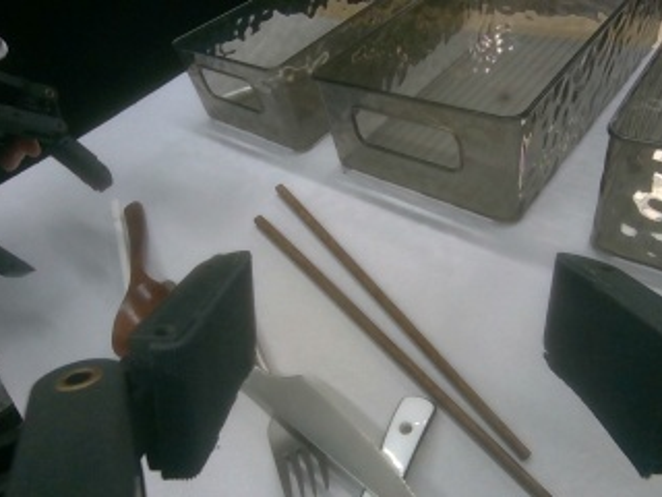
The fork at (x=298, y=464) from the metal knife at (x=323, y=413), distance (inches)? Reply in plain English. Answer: 1.0 inches or so.
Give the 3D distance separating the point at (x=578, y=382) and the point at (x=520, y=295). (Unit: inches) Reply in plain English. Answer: Looks like 6.4 inches.
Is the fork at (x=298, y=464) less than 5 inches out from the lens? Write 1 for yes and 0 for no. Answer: 0
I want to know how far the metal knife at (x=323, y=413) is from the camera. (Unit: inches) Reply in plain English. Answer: The depth is 8.3 inches.
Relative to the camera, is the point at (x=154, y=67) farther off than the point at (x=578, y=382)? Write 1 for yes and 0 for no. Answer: 1
